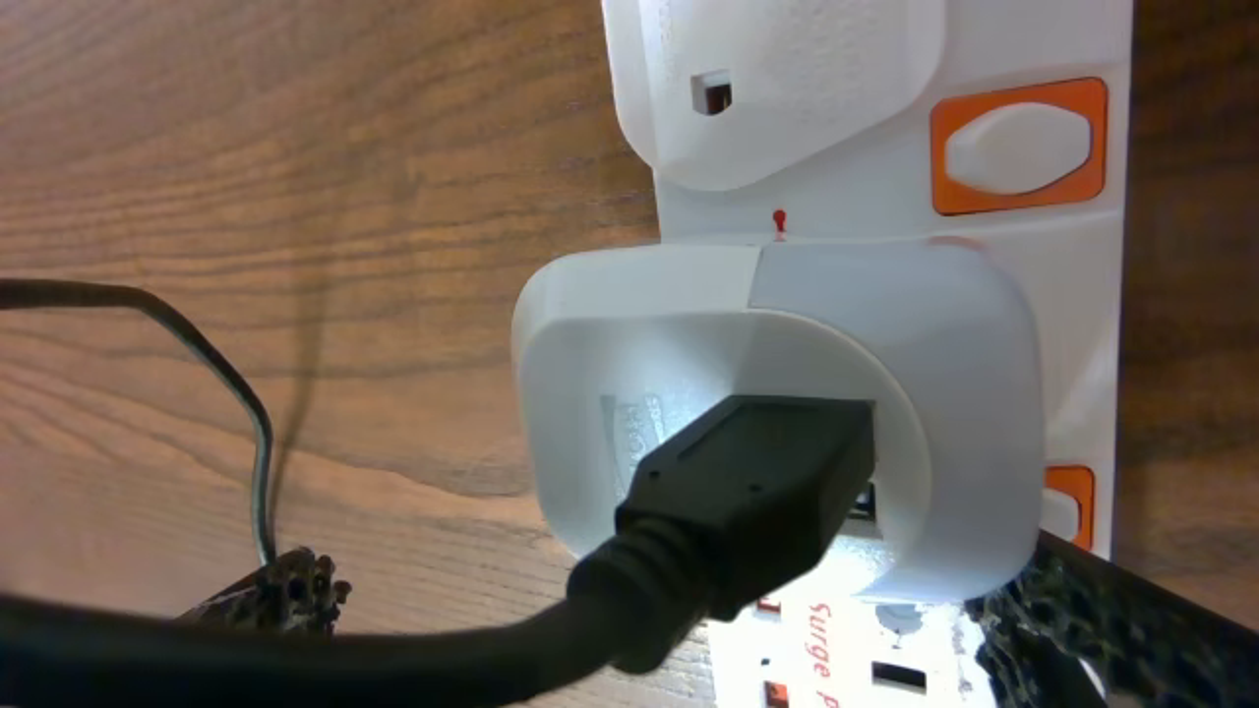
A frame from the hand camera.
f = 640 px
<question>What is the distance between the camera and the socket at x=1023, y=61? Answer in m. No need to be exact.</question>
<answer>0.08</answer>
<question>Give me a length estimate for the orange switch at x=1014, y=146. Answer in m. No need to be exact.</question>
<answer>0.02</answer>
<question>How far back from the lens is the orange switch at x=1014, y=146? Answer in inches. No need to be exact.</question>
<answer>3</answer>
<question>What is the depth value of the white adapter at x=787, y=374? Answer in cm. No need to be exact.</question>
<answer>7</answer>
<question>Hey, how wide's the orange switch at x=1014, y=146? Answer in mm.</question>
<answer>15</answer>
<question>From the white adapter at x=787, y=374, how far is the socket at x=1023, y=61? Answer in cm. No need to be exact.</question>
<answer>5</answer>
